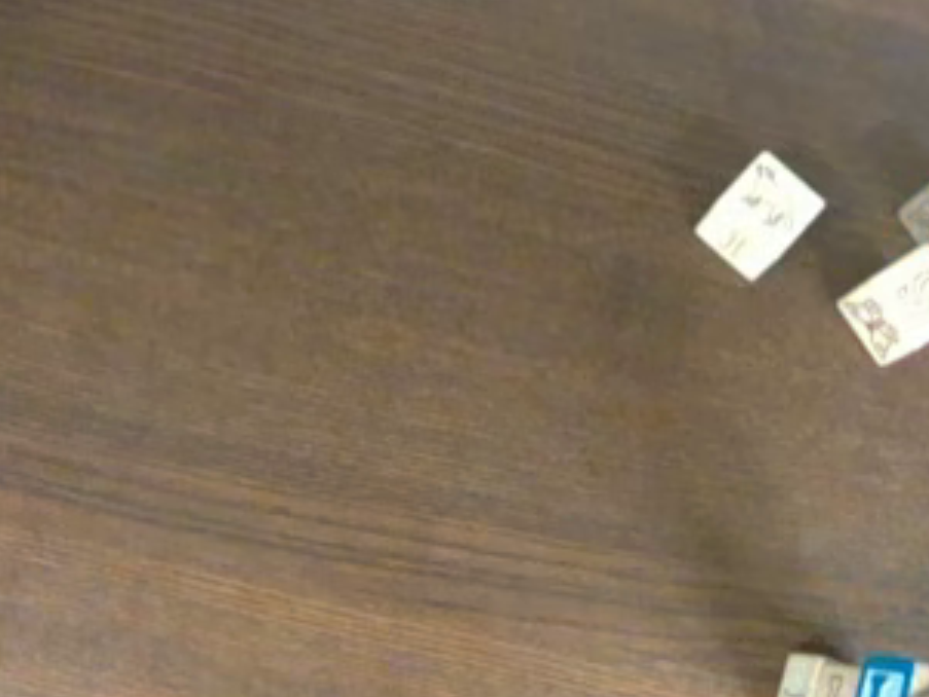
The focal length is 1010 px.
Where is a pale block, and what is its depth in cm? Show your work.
Position in the image: (766, 211)
Endpoints: (723, 258), (794, 177)
Apparent size = √((794 - 723)² + (258 - 177)²) = 108 px
True size ≈ 3.9 cm
Distance from the camera = focal length · true size / apparent size = 1010 · 3.9 / 108 = 36.5 cm
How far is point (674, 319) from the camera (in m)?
0.387
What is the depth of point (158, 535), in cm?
35.5
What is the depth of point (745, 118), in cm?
40.6
